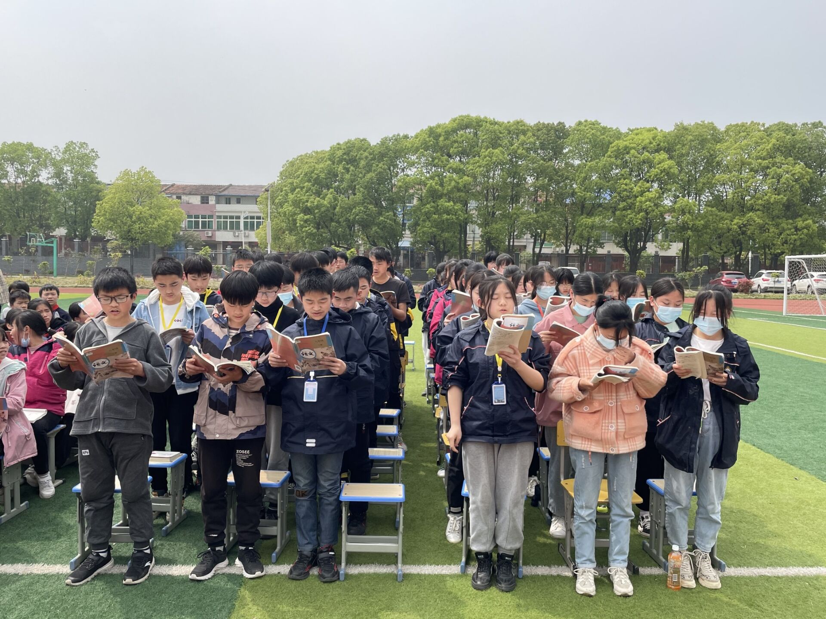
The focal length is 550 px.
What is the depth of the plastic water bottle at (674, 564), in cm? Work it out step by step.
Edges: (675, 544), (673, 590)
Physical size ≈ 29.1 cm
Size in pixels = √((675 - 673)² + (590 - 544)²) = 46 px
Distance from the camera = focal length × physical size / size in pixels = 550 × 29.1 / 46 = 347.9 cm
